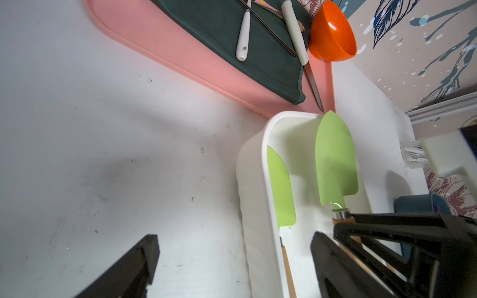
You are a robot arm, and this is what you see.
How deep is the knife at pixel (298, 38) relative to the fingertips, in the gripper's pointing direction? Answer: 292 millimetres
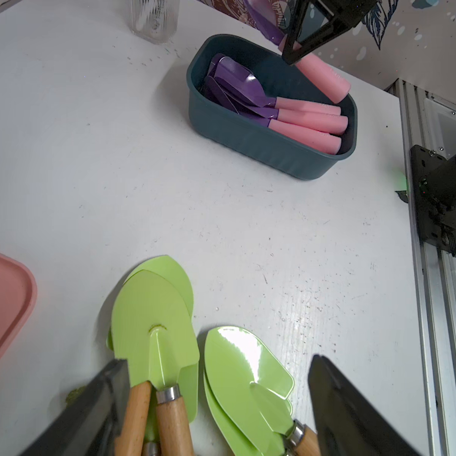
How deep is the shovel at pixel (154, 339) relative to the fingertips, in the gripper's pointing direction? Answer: 94 millimetres
